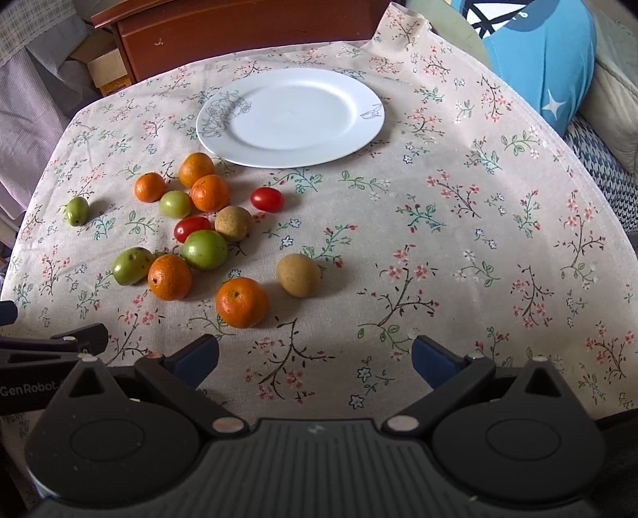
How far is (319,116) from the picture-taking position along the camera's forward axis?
29.5 cm

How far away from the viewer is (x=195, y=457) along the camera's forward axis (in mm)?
44

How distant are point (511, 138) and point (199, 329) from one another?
325 mm

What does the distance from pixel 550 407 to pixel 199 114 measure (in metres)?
0.369

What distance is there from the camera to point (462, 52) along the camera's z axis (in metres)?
0.237

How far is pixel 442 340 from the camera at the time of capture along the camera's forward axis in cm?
18.7

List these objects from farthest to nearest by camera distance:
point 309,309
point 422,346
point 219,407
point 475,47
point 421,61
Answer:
1. point 421,61
2. point 475,47
3. point 309,309
4. point 422,346
5. point 219,407

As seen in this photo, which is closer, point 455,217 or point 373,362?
point 373,362

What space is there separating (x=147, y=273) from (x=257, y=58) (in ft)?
1.182

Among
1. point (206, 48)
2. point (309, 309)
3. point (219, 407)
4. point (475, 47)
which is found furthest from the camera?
point (206, 48)

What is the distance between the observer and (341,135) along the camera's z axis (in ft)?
0.908

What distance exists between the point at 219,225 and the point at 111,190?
170 millimetres

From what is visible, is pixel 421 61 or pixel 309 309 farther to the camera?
pixel 421 61

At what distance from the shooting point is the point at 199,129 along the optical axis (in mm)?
274

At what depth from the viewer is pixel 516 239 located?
226 millimetres

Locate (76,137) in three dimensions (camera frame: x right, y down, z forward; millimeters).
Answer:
(-372, -204, 315)

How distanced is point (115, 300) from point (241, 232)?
0.122 meters

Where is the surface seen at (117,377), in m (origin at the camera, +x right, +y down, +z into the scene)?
(-0.061, 0.034, 0.072)

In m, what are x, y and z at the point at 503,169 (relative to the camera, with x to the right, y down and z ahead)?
(0.199, -0.105, 0.255)

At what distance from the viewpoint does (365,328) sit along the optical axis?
19.3 cm

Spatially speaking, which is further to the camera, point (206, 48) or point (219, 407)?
point (206, 48)

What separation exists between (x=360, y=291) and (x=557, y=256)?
0.655 feet

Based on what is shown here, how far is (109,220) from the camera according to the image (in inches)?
9.37
